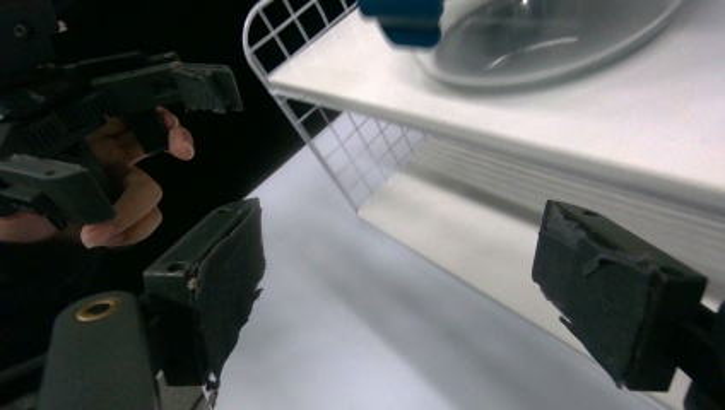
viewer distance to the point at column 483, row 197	37.6 cm
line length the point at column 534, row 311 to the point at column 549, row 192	12.1 cm
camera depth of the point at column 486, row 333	30.1 cm
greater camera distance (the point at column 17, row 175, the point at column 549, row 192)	the point at column 549, row 192
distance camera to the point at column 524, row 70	16.6 cm
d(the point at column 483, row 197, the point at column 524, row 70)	22.3 cm
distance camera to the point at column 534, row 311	28.3 cm
